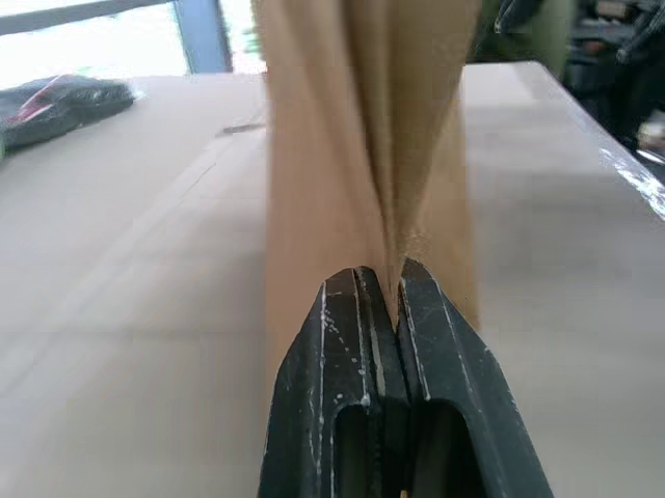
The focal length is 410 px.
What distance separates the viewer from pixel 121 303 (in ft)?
0.75

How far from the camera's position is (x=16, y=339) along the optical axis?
0.21 meters

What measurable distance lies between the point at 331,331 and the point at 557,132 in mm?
400

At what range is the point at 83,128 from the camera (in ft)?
1.57

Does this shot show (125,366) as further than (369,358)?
Yes

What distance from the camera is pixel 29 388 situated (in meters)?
0.18

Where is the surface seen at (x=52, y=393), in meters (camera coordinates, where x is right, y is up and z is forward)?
(-0.123, -0.063, 0.181)

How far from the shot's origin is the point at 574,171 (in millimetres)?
317

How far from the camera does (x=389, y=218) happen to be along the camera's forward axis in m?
0.07

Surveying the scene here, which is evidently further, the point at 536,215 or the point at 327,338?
the point at 536,215

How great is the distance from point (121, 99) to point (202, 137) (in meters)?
0.20

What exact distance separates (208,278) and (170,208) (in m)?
0.10

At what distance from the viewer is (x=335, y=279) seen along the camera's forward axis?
7.4cm

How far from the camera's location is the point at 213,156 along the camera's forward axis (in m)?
0.39

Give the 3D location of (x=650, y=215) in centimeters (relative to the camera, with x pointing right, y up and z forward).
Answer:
(20.4, 2.3, 26.1)

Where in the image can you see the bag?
[334, 155]

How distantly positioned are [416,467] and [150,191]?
13.06 inches
